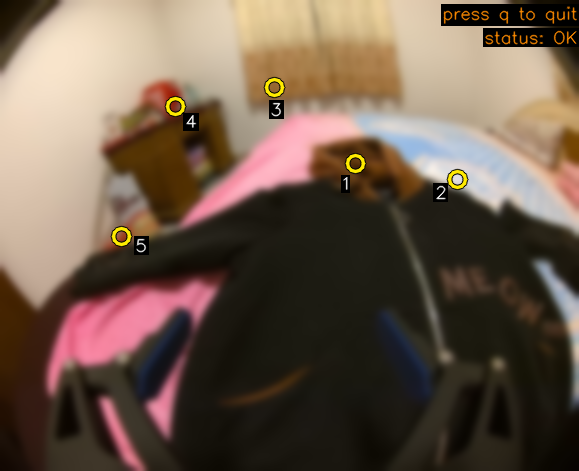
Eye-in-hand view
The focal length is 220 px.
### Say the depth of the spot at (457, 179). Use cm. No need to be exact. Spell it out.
thirty-eight centimetres

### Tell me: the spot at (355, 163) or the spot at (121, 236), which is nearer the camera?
the spot at (355, 163)

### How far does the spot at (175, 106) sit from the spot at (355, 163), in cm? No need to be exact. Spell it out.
one hundred ninety-three centimetres

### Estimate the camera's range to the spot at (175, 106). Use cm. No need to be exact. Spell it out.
one hundred fifty-one centimetres

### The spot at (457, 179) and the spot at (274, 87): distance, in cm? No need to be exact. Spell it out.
one hundred seventy-six centimetres

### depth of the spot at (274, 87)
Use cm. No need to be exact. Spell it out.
one hundred fifty-six centimetres

